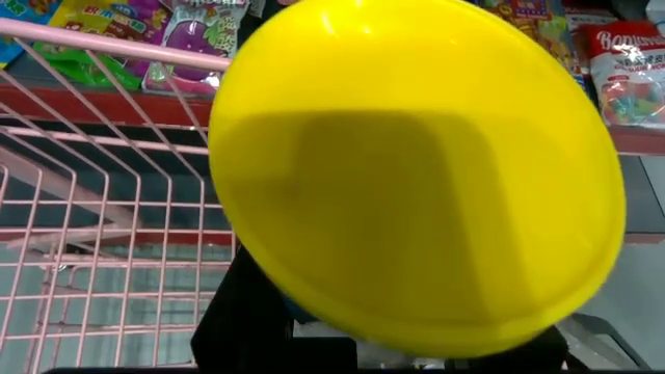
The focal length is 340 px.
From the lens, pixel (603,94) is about 494 millimeters away.
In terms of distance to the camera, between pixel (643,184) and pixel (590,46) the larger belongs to pixel (643,184).
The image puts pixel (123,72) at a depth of 363 millimeters.
